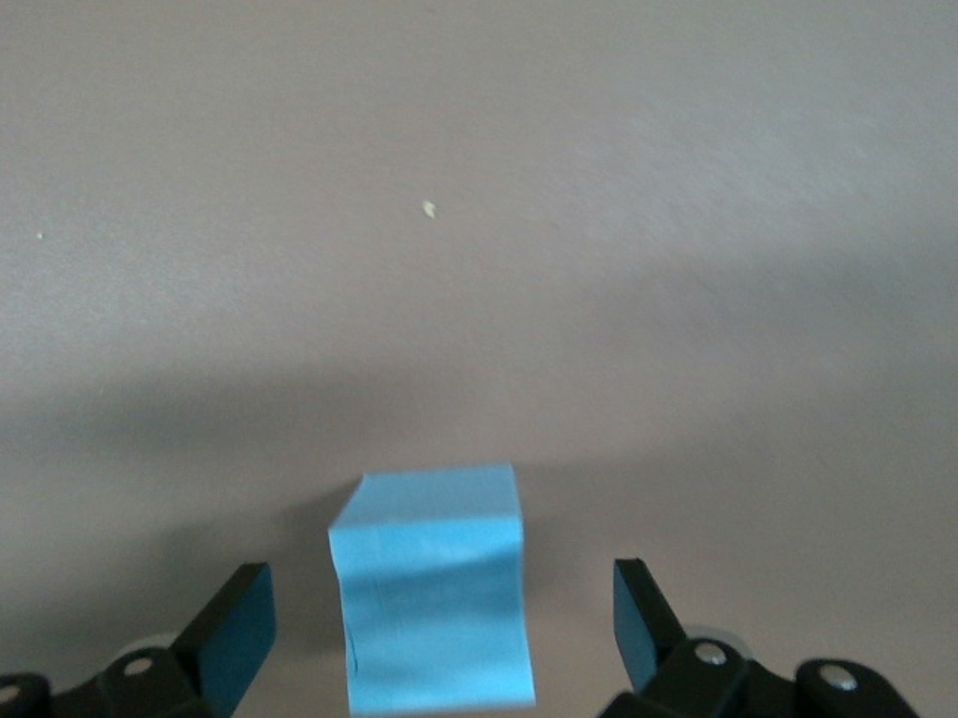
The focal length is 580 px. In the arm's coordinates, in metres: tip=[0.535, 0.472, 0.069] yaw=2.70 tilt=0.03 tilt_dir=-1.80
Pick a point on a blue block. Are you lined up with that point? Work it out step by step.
Blue block: pixel (436, 606)
Going straight down, the gripper lands at: (444, 571)
Gap right in the picture ≈ -0.003 m
Gap up in the picture ≈ -0.010 m
Picture right, in the arm's axes = (cos(yaw), sin(yaw)) = (cos(2.70), sin(2.70)) = (-0.904, 0.427)
Picture up, in the arm's axes = (-sin(yaw), cos(yaw)) = (-0.427, -0.904)
Move = gap right × picture right + gap up × picture up = -0.003 × (-0.904, 0.427) + (-0.010) × (-0.427, -0.904) = (0.007, 0.008) m
Goal = tip + move = (0.535, 0.472) + (0.007, 0.008) = (0.542, 0.480) m
Distance to move = √(0.007² + 0.008²) = 0.011 m
Lined up (within 0.02 m)? 0.011 < 0.02, so yes
